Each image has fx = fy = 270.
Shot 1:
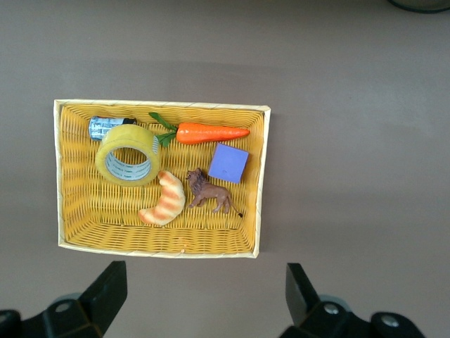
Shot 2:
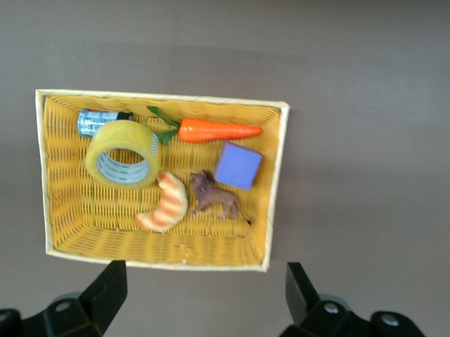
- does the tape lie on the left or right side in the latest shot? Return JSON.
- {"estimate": "left"}
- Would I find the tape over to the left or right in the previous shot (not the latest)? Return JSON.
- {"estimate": "left"}
